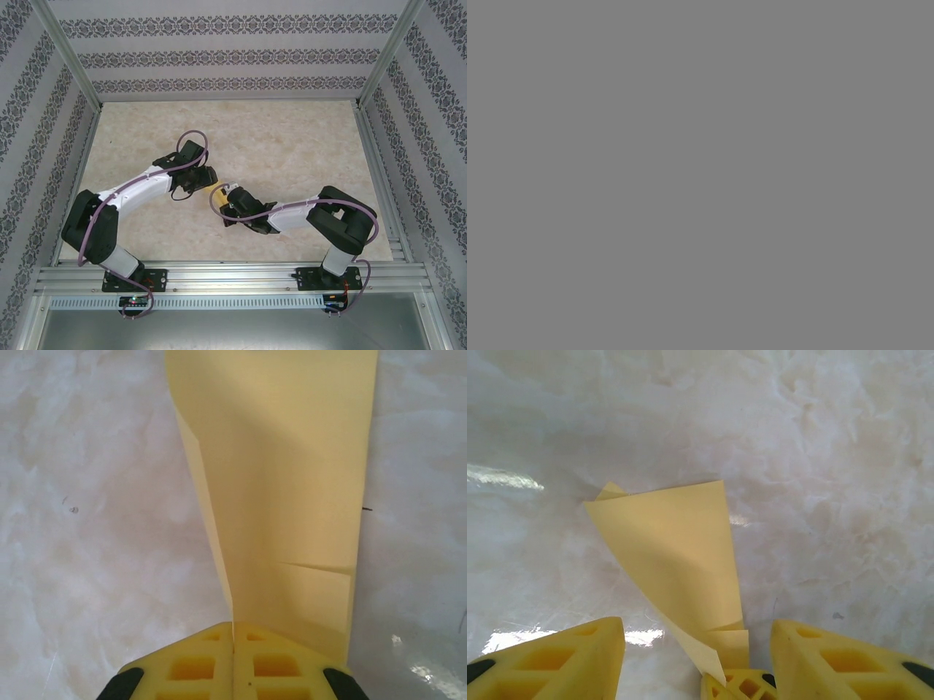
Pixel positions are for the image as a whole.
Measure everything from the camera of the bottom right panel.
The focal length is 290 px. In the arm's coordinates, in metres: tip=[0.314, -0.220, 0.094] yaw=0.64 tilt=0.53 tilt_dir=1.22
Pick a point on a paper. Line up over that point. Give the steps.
Paper: pixel (674, 547)
Going straight down, the gripper lands at: (635, 564)
Gap right in the image ~ 0.025 m
Gap up in the image ~ 0.008 m
Image right, in the arm's axes = (cos(yaw), sin(yaw)) = (cos(0.64), sin(0.64)) = (0.802, 0.597)
Image up, in the arm's axes = (-sin(yaw), cos(yaw)) = (-0.597, 0.802)
Move = gap right * image right + gap up * image up = 0.025 * (0.802, 0.597) + 0.008 * (-0.597, 0.802) = (0.015, 0.021) m
Target = tip + move = (0.314, -0.220) + (0.015, 0.021) = (0.329, -0.199) m
Distance to move = sqrt(0.015**2 + 0.021**2) = 0.026 m
Already lined up (within 0.02 m)? 0.026 >= 0.02, so no
